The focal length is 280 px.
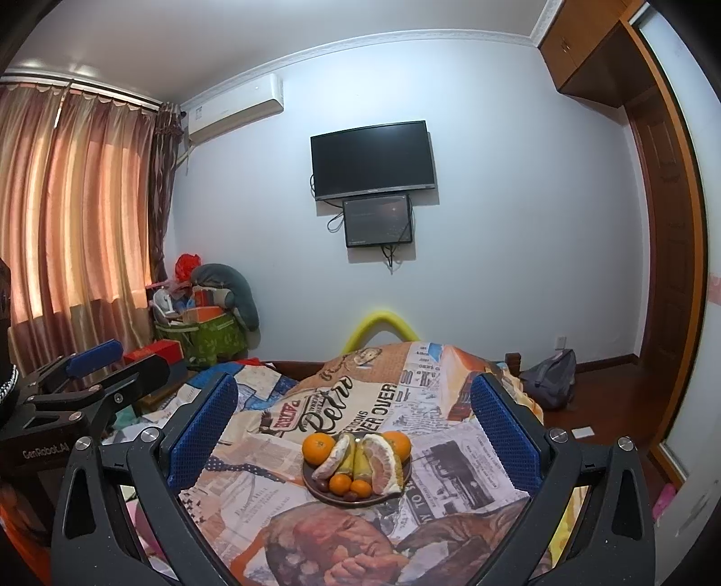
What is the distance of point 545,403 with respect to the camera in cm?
120.6

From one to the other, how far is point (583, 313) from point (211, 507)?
214.7cm

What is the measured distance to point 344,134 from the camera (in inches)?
59.19

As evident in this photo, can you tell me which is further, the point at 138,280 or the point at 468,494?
the point at 138,280

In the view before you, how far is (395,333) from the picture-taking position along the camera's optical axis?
5.685 ft

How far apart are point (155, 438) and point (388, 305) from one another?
5.517 feet

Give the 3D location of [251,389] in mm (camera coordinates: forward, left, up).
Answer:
(1096, 429, -387)

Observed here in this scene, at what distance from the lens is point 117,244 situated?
1392 millimetres

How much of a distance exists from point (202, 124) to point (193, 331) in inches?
62.08

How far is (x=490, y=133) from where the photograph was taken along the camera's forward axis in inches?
53.55

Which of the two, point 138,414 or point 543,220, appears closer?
point 138,414

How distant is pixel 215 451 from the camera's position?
488 millimetres

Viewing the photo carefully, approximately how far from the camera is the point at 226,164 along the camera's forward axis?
5.880 ft

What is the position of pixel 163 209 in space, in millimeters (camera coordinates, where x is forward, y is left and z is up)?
(1811, 1533, 730)

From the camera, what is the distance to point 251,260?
6.126 ft

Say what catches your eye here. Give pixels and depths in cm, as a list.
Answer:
- plate [311,482]: 39.3 cm

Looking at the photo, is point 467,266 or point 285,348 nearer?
point 467,266

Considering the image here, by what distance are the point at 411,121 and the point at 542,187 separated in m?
0.92
